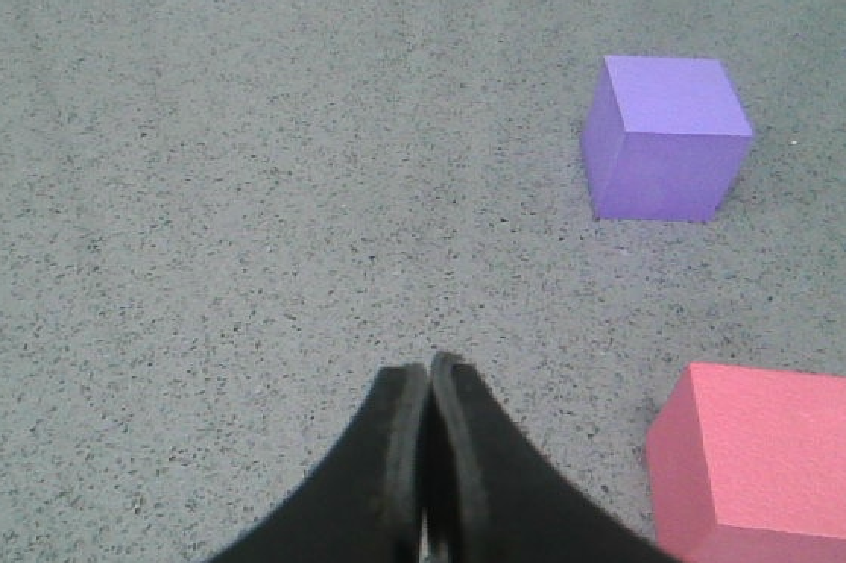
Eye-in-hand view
**The dusty pink cube seen at x=776, y=503 stays put while the purple cube seen at x=664, y=143 is moved to it. Is that move closer to the camera or farther from the camera?
A. farther
B. closer**
B

**Is the purple cube seen at x=664, y=143 broader than 5 cm?
A. Yes
B. No**
A

**Which way, up or down in the image, would the purple cube seen at x=664, y=143 have to slide to end up at the dusty pink cube seen at x=776, y=503?
A. up
B. down**
B

